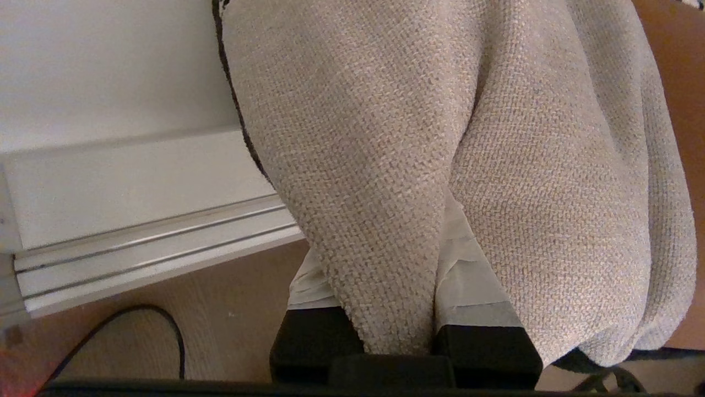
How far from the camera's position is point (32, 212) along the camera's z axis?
1.811ft

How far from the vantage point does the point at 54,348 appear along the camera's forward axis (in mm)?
581

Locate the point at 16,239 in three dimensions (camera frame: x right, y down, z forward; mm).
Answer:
(-504, 55, 537)

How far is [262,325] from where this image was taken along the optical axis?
0.738 meters

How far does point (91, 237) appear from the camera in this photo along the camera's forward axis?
0.585 metres

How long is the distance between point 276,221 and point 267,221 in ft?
0.059

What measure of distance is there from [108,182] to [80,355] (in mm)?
291

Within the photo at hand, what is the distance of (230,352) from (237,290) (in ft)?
0.381

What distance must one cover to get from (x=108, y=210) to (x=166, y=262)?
126 mm

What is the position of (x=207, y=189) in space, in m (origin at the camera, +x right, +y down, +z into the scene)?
(-0.278, -0.025, 0.687)

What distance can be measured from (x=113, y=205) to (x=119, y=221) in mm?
30

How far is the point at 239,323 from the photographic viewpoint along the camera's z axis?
2.357 feet

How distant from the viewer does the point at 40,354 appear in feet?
1.877

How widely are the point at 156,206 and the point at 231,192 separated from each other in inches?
5.23

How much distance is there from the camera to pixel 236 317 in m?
0.718

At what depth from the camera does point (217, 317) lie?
0.701 meters

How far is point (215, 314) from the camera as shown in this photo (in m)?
0.702

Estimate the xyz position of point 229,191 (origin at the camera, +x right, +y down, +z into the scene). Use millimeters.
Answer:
(-243, -23, 707)
